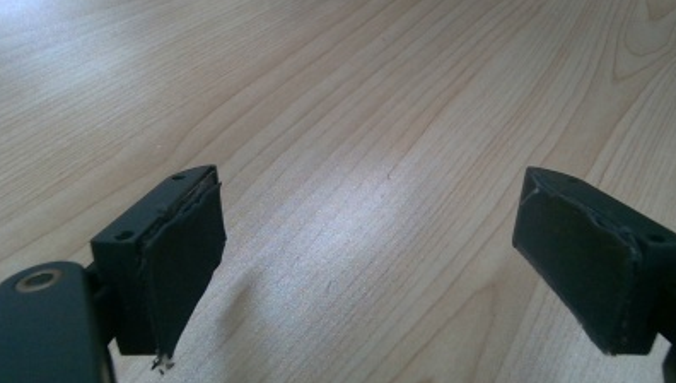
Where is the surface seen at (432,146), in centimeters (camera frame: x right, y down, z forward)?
(4.1, -1.9, 15.9)

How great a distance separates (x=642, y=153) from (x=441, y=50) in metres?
0.10

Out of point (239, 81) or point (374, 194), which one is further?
point (239, 81)

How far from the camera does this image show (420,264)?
0.13 m

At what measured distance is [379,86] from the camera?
17.5 cm

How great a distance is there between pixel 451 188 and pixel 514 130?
47mm

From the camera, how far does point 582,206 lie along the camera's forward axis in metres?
0.08

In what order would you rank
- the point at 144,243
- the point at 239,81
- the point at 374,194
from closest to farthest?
the point at 144,243, the point at 374,194, the point at 239,81

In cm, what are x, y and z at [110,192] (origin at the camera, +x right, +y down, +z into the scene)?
(-8.4, 0.0, 13.8)

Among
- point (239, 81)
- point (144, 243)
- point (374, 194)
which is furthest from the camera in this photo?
point (239, 81)

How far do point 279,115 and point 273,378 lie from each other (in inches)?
4.04

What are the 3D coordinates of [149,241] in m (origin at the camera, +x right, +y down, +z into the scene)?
(-0.035, 0.009, 0.069)

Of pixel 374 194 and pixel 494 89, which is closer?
pixel 374 194

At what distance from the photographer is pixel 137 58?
6.82 inches

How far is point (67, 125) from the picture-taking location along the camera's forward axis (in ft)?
0.50

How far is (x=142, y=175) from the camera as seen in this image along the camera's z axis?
0.14m

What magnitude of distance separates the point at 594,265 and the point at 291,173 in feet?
0.34

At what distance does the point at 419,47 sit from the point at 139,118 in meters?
0.14

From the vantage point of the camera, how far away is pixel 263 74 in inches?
6.83

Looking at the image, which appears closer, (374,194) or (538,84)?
(374,194)

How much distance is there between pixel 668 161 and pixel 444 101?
0.341 ft

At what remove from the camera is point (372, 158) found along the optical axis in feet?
0.50

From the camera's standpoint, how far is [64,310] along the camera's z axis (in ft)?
0.19
